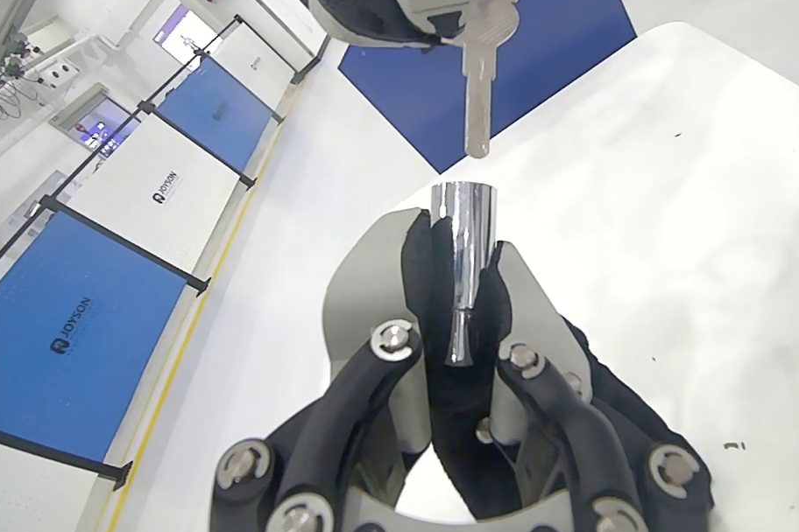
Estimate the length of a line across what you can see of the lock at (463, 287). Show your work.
Actual size ≈ 5.0 cm
Endpoints: (463, 182), (463, 366)
Size in pixels = 366 − 182 = 184 px
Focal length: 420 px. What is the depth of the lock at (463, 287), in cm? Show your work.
Distance = focal length × actual size / size in pixels = 420 × 5.0 / 184 = 11.4 cm
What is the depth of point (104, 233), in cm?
297.8
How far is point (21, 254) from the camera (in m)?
2.54
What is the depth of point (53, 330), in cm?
246.5
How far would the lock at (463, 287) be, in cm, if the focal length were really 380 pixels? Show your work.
Distance = focal length × actual size / size in pixels = 380 × 5.0 / 184 = 10.3 cm
